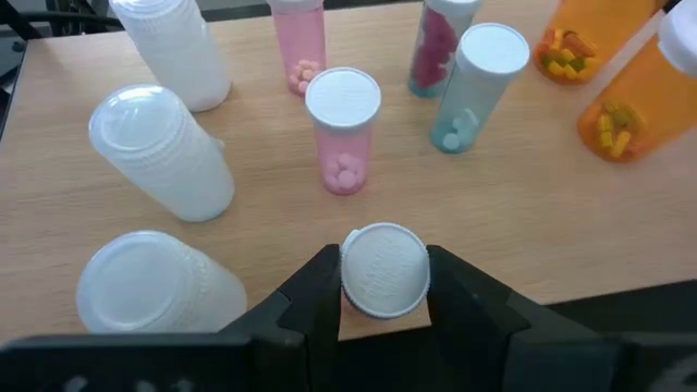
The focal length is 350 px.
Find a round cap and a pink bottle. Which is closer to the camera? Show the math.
Round cap: pixel (386, 272), depth ~ 9.8 cm
Pink bottle: pixel (342, 98), depth ~ 12.1 cm
Depths: 9.8 < 12.1
Closer to the camera: round cap
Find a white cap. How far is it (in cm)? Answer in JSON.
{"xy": [679, 23], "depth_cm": 13.2}
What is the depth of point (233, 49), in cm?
21.0
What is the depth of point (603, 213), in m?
0.17
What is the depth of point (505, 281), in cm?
15.9
